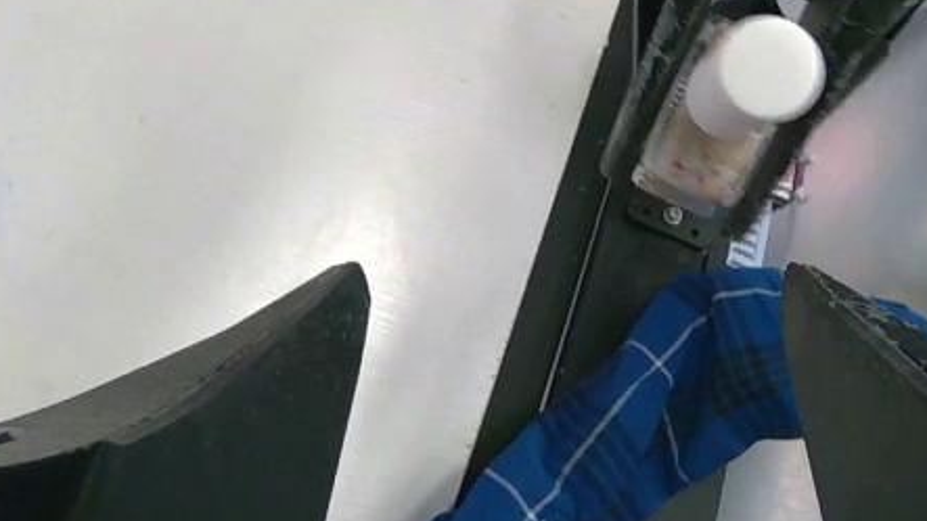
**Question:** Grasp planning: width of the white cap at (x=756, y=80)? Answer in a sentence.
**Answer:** To fit around the white cap at (x=756, y=80), the fingers should spread 0.6 inches.

